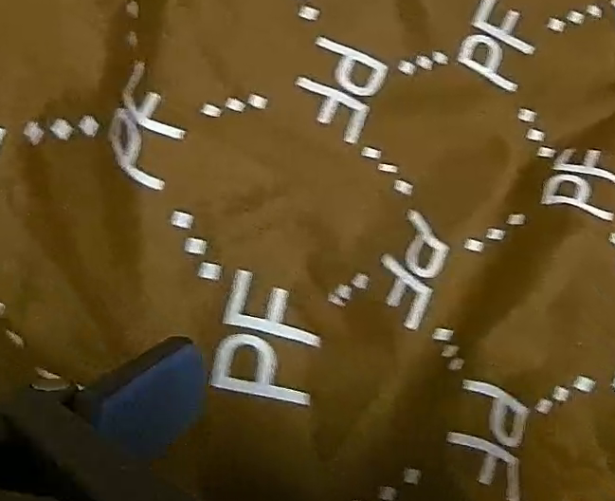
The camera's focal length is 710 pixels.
the surface at (115, 454) z distance from camera = 8.4 cm
measured depth of the surface at (354, 213) = 22.2 cm
farther of the surface at (473, 182) and the surface at (10, 118) = the surface at (473, 182)
the surface at (370, 223) depth = 22.3 cm
distance camera to the surface at (251, 169) = 21.3 cm
distance camera to the surface at (178, 344) = 14.2 cm
